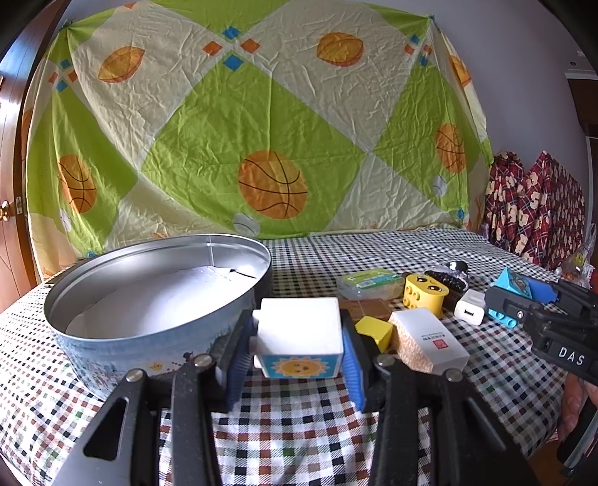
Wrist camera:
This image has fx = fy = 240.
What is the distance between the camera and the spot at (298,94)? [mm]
464
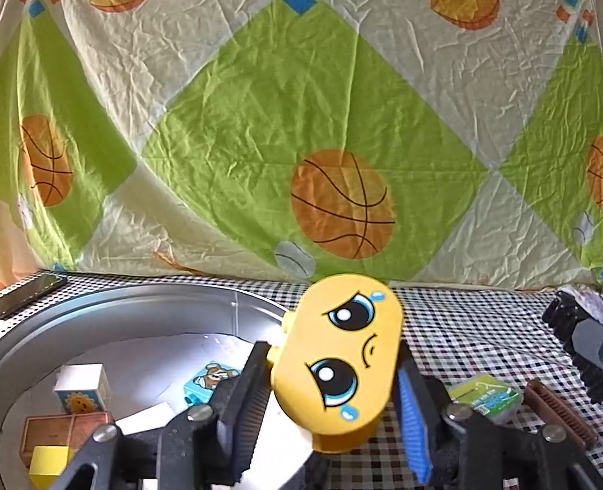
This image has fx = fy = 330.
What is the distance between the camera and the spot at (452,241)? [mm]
480
